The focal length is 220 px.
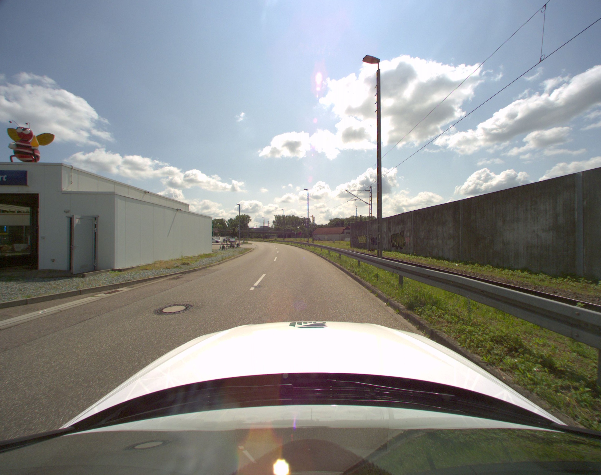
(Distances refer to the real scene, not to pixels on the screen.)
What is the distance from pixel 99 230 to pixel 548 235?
19.0 meters

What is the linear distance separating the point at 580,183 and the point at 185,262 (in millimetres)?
17827

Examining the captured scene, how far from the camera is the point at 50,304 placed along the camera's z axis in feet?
18.4

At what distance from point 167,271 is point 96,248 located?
9.25 ft

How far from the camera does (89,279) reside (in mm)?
7683

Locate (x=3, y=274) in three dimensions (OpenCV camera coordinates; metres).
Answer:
(-10.65, 1.35, 7.95)

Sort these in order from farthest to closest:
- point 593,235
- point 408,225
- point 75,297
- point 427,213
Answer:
point 408,225 > point 427,213 > point 593,235 > point 75,297

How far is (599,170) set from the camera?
795cm

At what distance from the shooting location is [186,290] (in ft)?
22.7

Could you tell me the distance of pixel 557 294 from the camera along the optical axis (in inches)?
240

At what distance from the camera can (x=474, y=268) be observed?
1150 centimetres

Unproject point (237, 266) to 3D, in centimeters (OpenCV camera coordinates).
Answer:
(-381, 170, 1269)

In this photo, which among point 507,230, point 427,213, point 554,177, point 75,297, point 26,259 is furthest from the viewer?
point 427,213

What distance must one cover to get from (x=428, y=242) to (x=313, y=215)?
42319 mm

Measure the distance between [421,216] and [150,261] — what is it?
19694 millimetres

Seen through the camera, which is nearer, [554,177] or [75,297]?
[75,297]

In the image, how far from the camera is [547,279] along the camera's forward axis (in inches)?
348

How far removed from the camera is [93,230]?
30.6 ft

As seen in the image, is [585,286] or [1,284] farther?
[585,286]

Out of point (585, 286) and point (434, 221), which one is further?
point (434, 221)

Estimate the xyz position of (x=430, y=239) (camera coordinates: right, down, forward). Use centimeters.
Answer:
(1002, 29, 1788)

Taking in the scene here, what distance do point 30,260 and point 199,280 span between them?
40.0 feet

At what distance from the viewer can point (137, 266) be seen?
10278mm
